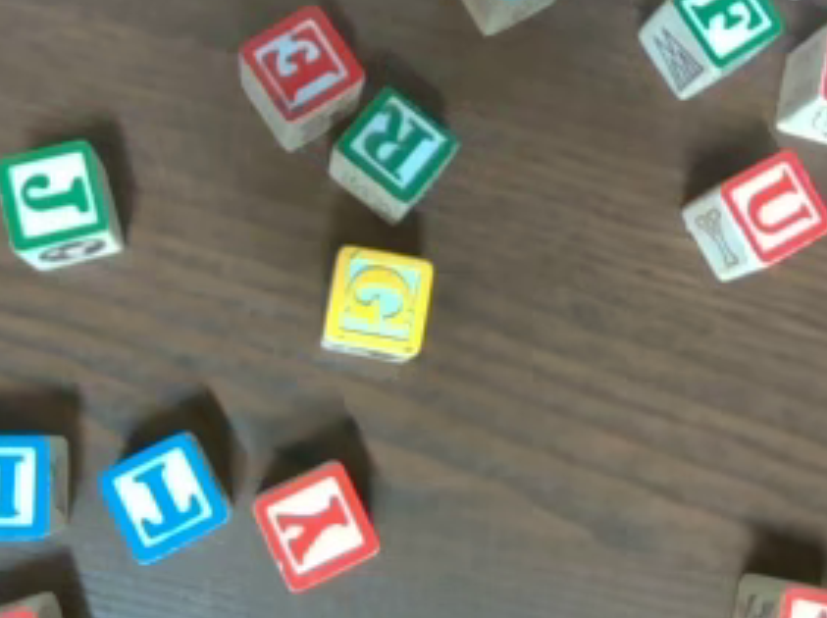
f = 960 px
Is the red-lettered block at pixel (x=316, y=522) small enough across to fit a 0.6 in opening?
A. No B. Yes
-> A
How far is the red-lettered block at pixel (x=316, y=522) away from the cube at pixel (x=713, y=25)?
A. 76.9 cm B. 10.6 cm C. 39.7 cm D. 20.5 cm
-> D
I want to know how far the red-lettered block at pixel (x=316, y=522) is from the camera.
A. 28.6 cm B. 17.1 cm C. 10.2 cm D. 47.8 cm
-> A
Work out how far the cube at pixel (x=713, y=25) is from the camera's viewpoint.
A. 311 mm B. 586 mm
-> A
